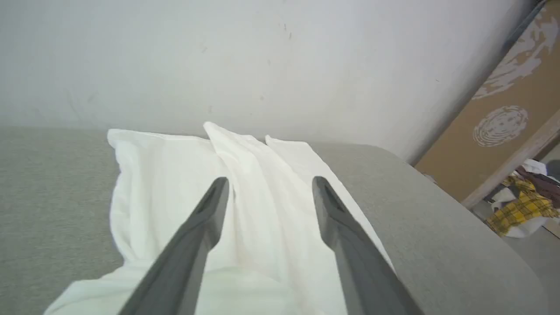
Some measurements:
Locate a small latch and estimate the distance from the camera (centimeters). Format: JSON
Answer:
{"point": null, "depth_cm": null}
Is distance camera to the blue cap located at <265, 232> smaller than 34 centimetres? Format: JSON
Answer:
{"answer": null}
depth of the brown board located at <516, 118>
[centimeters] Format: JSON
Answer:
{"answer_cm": 72.6}
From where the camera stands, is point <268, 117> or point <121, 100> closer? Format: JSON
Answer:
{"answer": "point <121, 100>"}
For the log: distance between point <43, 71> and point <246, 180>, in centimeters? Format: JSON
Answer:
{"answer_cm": 42.6}
